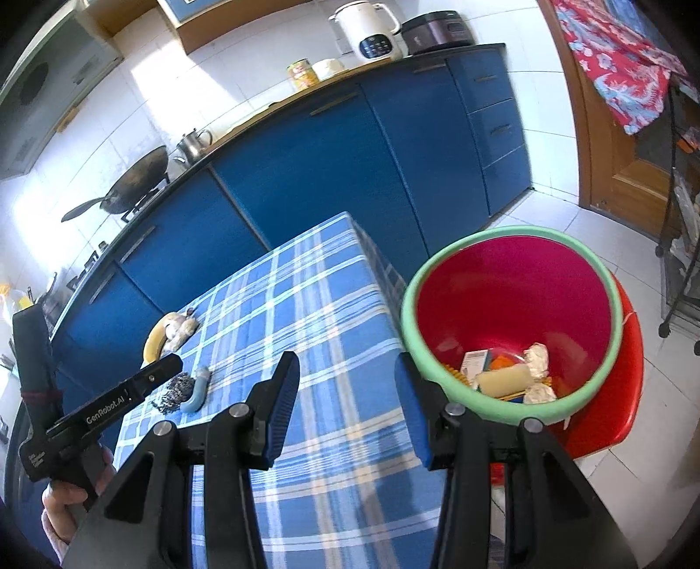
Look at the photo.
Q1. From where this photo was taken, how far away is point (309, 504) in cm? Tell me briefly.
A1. Estimated at 15.6 centimeters.

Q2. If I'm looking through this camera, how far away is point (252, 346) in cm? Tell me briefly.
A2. Estimated at 32.5 centimeters.

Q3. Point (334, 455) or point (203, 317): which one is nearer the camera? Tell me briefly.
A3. That's point (334, 455).

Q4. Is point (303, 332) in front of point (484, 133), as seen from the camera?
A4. Yes

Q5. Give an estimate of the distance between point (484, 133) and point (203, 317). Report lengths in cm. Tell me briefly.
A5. Roughly 111.3 centimeters in a straight line.

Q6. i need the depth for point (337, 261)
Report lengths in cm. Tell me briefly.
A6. Point (337, 261) sits about 37.1 centimeters away.

